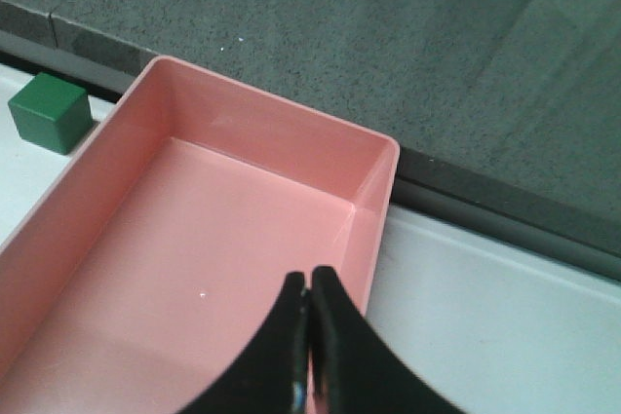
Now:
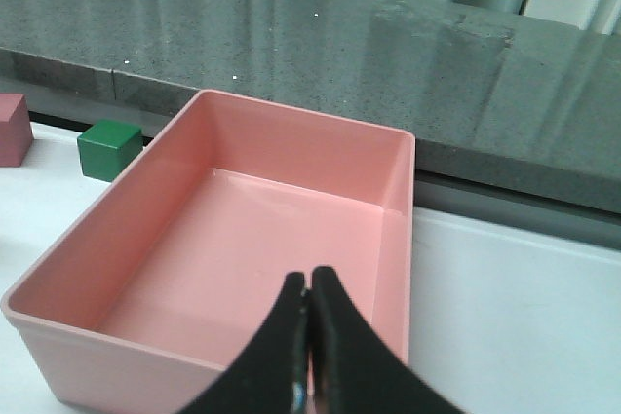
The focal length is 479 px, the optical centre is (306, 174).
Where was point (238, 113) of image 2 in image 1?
[199, 91]
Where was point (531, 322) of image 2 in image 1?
[482, 363]
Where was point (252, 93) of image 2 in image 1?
[219, 62]
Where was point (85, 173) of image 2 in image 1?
[23, 137]
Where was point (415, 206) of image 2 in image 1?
[391, 203]
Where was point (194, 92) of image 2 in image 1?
[149, 56]
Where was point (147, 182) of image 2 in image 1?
[77, 194]
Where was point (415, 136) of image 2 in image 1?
[401, 145]
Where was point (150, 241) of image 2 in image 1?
[86, 244]
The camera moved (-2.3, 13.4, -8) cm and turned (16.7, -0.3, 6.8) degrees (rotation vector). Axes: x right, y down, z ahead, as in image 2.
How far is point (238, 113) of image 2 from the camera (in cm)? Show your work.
Same point in image 1: (199, 91)
Lens distortion: small
Corrected for the turn = (199, 91) rotated by (-16.7, 0.3, -6.8) degrees = (201, 244)
Shift in y = 244 − 113 = 131 px
Pixels from centre = 244 − 174 = 70 px
Depth = (focal length × move down − pixels from centre × move ahead) / shift = (479 × 13.4 − 70 × (-8)) / 131 = (6418.6 − (-560)) / 131 = 6978.6 / 131 = 53.3 cm
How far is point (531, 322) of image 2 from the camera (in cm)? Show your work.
Same point in image 1: (482, 363)
Lens distortion: small
Corrected for the turn = (482, 363) rotated by (-16.7, 0.3, -6.8) degrees = (550, 523)
Shift in y = 523 − 322 = 201 px
Pixels from centre = 523 − 174 = 349 px
Depth = (focal length × move down − pixels from centre × move ahead) / shift = (479 × 13.4 − 349 × (-8)) / 201 = (6418.6 − (-2792)) / 201 = 9210.6 / 201 = 45.8 cm
